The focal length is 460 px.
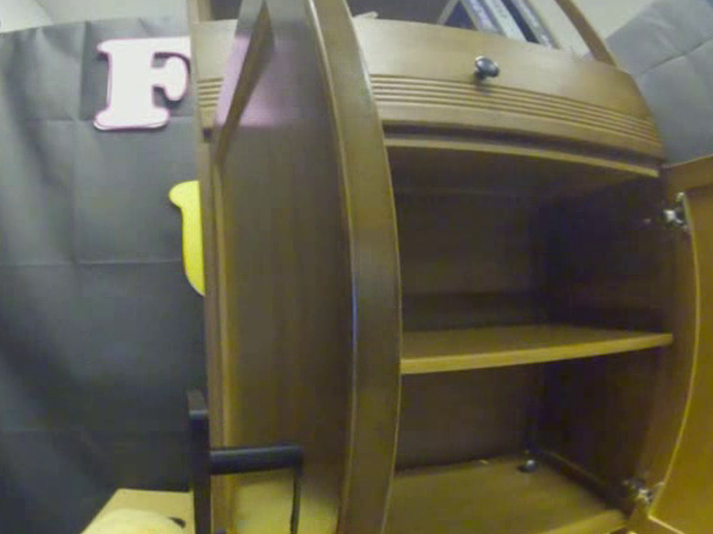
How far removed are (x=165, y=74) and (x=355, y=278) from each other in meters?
1.189

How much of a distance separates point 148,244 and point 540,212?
84.3 cm

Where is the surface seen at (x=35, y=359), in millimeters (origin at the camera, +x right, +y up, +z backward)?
(-675, -222, -752)

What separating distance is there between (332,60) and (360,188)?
4.9cm

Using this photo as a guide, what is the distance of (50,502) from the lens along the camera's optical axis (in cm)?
70.1

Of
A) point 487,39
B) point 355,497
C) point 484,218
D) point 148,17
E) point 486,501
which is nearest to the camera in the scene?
point 355,497

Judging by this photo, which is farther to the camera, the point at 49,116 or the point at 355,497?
the point at 49,116

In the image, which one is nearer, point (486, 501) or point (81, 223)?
point (486, 501)

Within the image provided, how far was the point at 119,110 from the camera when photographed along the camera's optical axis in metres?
0.982

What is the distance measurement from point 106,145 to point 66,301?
18.18 inches

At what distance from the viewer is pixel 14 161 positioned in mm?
819

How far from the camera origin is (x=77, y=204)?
87.4 centimetres

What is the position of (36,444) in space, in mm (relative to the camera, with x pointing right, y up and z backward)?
(-671, -448, -716)

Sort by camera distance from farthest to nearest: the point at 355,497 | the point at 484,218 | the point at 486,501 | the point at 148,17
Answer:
the point at 148,17, the point at 484,218, the point at 486,501, the point at 355,497

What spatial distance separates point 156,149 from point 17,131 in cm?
37.7

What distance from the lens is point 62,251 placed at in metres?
0.830

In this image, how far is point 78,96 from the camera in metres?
0.944

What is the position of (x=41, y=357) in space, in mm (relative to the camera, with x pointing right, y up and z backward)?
(-664, -219, -759)

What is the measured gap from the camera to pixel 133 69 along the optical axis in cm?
101.3

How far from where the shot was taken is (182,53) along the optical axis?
105.1 cm

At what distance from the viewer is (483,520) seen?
0.552 m

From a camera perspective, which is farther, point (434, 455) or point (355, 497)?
point (434, 455)

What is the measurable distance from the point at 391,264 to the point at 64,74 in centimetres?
127.5
